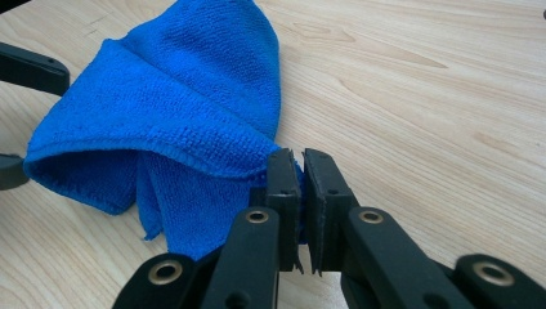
Operator: How far is the blue cloth at (160, 122) from me, looking through this camera? A rough figure will do.
Robot: It's roughly 0.10 m from the lens.
Operator: Find which of the point at (117, 186) and the point at (329, 255) lies farther from the camera.
Robot: The point at (117, 186) lies farther out.
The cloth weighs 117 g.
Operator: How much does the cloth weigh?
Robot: 117 g
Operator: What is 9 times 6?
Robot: 9 times 6 is 54.
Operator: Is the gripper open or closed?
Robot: Nearly closed
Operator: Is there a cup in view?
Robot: No, there is no cup in view.
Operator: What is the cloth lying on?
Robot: The cloth is lying on a light surface with a wood-grain look.
